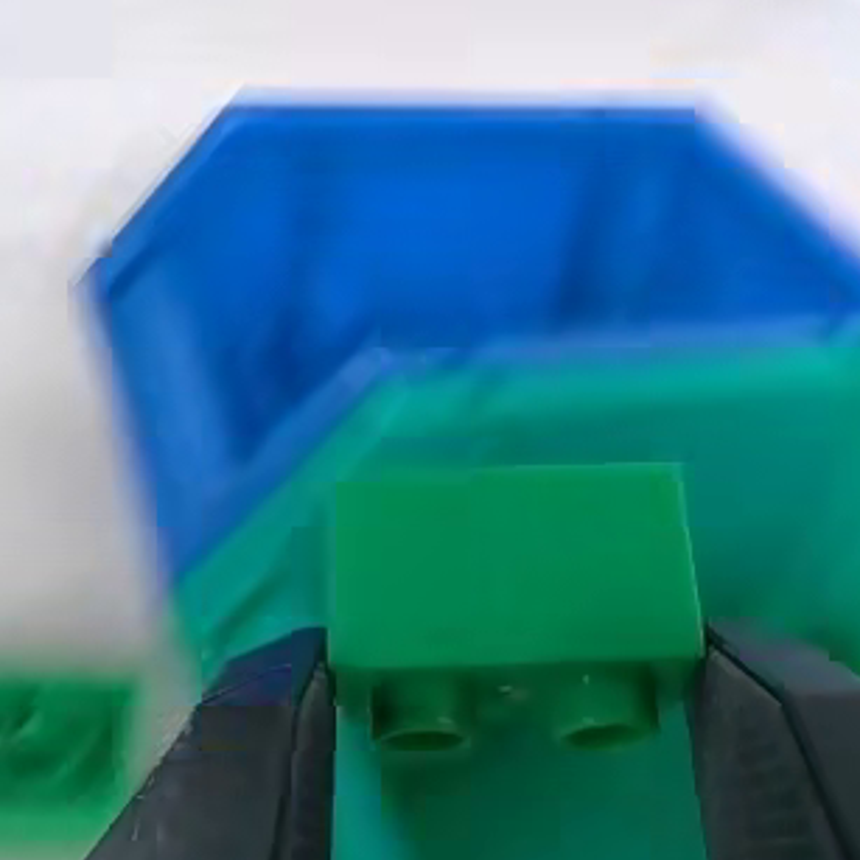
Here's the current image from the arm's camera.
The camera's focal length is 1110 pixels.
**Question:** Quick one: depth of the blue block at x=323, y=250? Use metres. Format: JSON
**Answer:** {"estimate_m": 0.291}

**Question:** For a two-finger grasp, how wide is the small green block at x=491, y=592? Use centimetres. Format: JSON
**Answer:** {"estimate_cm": 2.2}

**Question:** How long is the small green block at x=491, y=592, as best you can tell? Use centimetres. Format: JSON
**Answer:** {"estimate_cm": 3.1}

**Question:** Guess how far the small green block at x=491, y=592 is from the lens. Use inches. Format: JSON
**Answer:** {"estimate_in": 3.8}

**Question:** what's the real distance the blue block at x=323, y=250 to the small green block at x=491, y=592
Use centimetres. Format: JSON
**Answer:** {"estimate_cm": 21.7}

